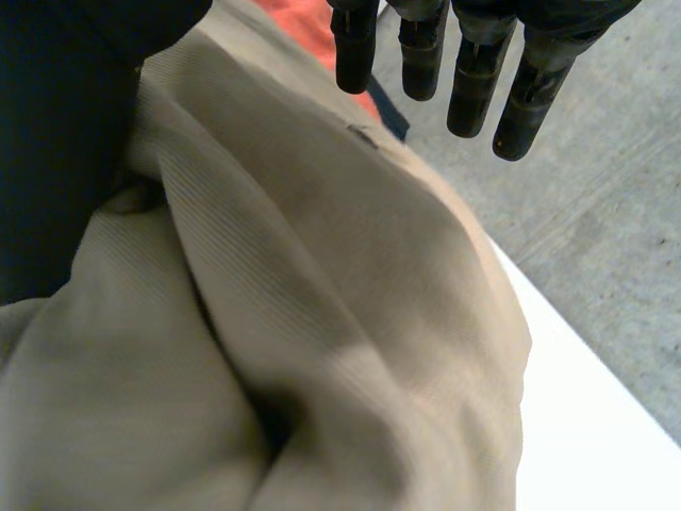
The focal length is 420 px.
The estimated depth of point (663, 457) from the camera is 0.386 m.
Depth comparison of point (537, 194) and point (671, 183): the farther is point (537, 194).
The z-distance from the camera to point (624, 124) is 0.562 m.
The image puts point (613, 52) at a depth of 0.583 m.
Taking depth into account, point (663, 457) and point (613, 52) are 0.517 m apart.
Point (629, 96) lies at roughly 0.563 m from the camera.
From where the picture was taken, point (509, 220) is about 0.645 m away.
